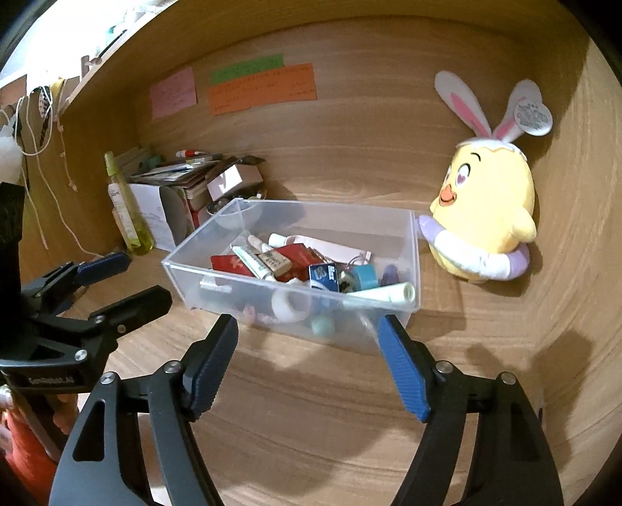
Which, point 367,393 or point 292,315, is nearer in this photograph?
point 367,393

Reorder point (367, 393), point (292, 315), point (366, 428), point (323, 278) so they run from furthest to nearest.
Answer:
point (323, 278) → point (292, 315) → point (367, 393) → point (366, 428)

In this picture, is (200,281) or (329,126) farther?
(329,126)

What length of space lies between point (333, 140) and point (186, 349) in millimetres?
361

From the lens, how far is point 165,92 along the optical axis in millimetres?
363

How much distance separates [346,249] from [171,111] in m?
0.470

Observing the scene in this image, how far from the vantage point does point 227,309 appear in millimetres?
253

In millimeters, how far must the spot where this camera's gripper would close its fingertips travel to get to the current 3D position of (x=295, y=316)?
86

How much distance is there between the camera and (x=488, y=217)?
19.0 centimetres

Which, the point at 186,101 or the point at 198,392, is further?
the point at 186,101

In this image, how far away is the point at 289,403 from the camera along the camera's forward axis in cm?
18.0

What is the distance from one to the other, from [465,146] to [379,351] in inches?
9.94

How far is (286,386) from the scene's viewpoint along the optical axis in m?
0.194

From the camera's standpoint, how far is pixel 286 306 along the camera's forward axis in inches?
8.21

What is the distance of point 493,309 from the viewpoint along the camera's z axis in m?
0.221

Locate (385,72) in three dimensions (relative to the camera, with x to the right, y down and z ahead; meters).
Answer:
(0.114, -0.267, 0.256)

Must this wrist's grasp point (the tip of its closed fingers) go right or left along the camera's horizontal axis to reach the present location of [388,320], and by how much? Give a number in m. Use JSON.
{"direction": "right", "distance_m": 0.038}

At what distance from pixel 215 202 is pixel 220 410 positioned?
335 millimetres

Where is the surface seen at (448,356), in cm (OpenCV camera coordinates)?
(13.9, 9.6, 19.1)

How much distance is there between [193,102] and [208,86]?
0.051 meters

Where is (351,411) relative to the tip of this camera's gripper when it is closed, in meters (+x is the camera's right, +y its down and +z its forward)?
(0.036, 0.091, 0.039)

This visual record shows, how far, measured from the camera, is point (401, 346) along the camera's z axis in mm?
89

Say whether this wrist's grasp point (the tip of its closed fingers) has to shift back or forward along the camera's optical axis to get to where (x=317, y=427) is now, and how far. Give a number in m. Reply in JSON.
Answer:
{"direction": "forward", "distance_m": 0.031}

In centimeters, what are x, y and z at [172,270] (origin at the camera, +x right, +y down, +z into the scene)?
(-15.2, 1.4, 24.0)

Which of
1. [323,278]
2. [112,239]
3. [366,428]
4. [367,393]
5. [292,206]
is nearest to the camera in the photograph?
[366,428]

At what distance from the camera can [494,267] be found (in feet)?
0.599

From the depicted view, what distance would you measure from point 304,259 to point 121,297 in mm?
314
